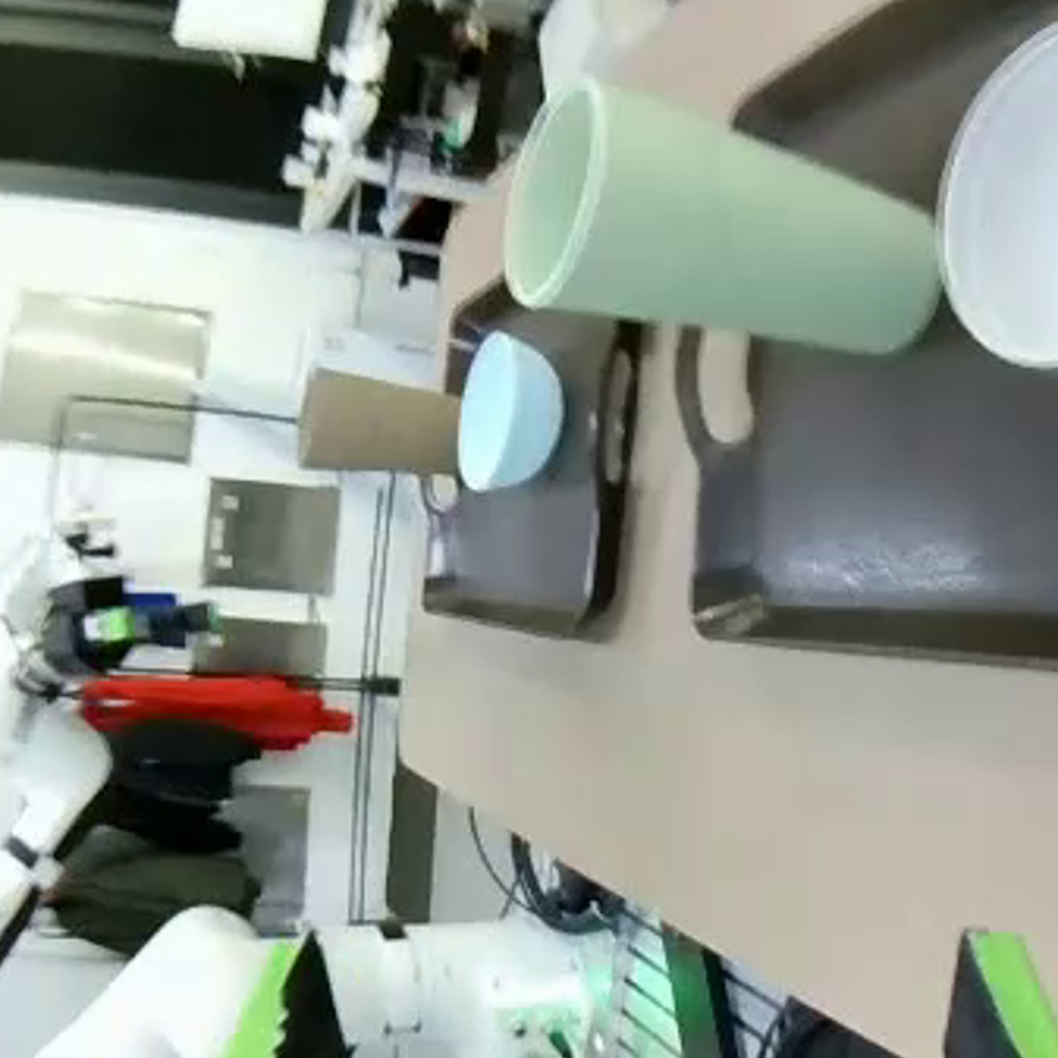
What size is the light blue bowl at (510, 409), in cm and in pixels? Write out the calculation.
Physical span ~ 10.2 cm
Opposite edges: (511, 337), (511, 485)
Apparent span = 485 - 337 = 148 px
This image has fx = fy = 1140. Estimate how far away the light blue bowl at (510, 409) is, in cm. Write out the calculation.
Distance from the camera = focal length * physical span / apparent span = 1140 * 10.2 / 148 = 78.6 cm
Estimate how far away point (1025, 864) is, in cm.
38.4
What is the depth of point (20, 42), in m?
3.727
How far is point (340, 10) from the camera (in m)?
3.064
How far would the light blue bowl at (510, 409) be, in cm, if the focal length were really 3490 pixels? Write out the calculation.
Distance from the camera = focal length * physical span / apparent span = 3490 * 10.2 / 148 = 240.5 cm
